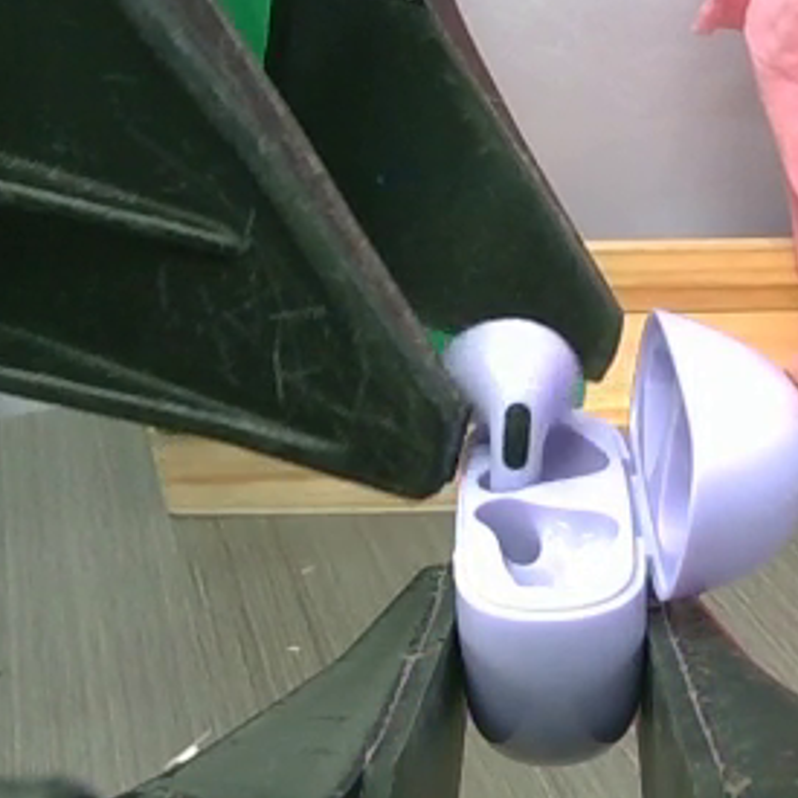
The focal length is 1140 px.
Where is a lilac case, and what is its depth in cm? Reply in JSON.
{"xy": [552, 654], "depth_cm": 11.4}
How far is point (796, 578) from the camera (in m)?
0.534
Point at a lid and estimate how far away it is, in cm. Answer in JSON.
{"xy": [721, 459], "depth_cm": 11.2}
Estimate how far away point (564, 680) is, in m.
0.115
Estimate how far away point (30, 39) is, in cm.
12.8
